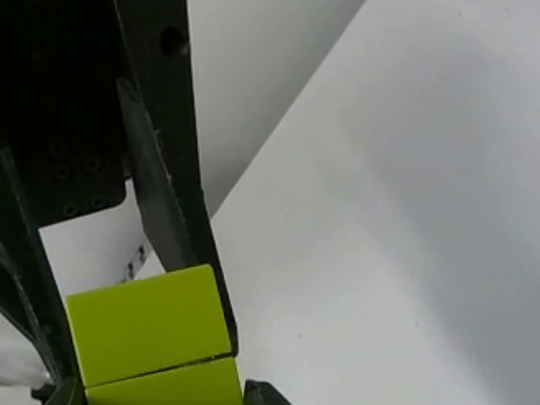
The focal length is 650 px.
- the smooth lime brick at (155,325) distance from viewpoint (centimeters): 13.3
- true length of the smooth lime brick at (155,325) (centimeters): 3.1
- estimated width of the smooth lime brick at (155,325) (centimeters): 1.9
